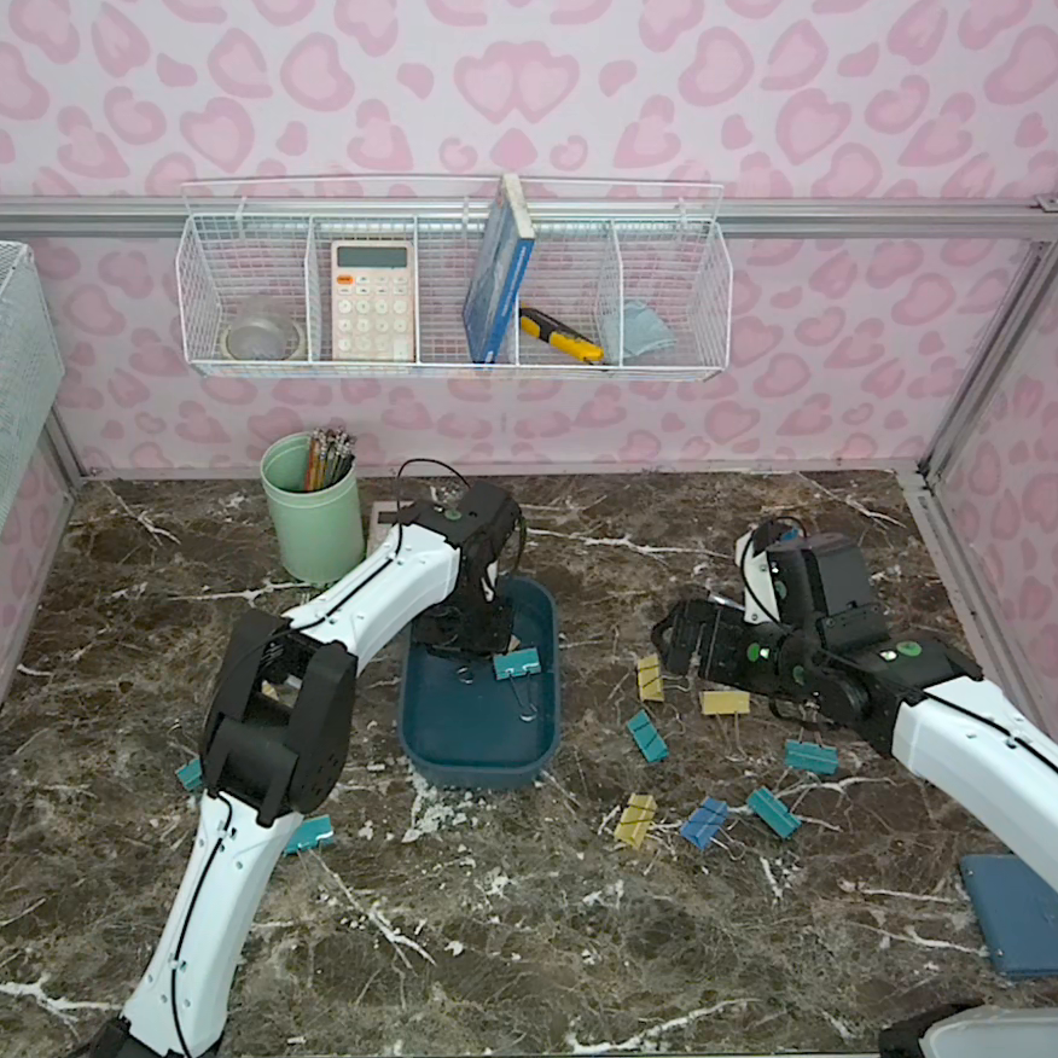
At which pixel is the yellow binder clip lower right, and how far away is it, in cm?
(640, 808), 91.0 cm
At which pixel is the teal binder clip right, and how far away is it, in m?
(654, 744), 0.957 m
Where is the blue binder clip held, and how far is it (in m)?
(699, 826), 0.896 m
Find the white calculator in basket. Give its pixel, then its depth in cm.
(375, 302), 95.9 cm
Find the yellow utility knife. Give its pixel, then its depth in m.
(564, 337), 0.976 m
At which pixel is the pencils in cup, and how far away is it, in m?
(330, 454), 1.024 m
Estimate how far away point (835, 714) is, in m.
0.619
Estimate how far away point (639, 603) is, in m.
1.087
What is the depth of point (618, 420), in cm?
121.3
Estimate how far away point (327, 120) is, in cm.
91.8
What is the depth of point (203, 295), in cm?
102.7
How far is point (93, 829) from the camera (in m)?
0.921
